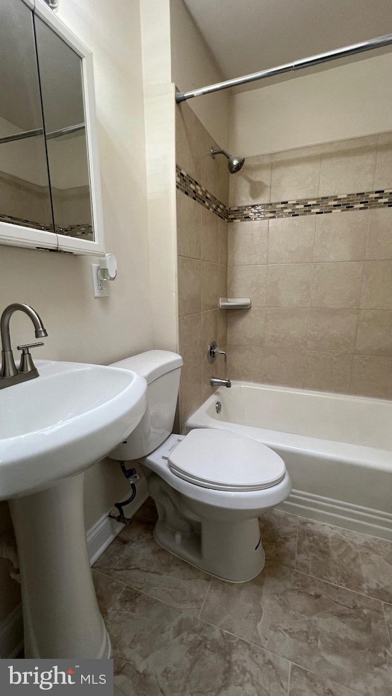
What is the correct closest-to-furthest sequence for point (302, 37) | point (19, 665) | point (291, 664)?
point (19, 665) < point (291, 664) < point (302, 37)

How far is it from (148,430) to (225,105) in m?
1.94

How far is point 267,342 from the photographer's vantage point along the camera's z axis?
2.04 metres

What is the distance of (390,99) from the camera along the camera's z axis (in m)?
1.58

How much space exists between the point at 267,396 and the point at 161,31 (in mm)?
1945

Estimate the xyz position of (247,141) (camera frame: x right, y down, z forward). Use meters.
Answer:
(0.33, -1.30, 1.87)

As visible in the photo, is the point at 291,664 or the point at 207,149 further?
the point at 207,149

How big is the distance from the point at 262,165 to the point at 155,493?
1.95 m

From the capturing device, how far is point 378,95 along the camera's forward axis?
159cm

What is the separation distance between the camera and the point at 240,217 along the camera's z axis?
1962 mm

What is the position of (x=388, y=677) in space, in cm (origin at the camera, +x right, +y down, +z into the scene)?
(54, 93, 84)

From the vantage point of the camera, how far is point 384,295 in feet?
5.71

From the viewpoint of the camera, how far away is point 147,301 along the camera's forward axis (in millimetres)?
1450

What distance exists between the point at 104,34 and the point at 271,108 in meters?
1.10

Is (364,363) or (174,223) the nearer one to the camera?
(174,223)

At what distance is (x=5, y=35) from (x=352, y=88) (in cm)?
172

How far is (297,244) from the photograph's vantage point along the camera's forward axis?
186cm

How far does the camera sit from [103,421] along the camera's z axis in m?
0.52

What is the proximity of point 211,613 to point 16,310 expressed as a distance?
115cm

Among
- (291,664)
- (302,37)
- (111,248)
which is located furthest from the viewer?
(302,37)

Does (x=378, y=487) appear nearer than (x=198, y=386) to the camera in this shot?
Yes

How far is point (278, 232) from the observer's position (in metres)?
1.89

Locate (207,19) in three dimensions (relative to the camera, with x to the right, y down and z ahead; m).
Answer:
(0.05, -1.52, 1.38)
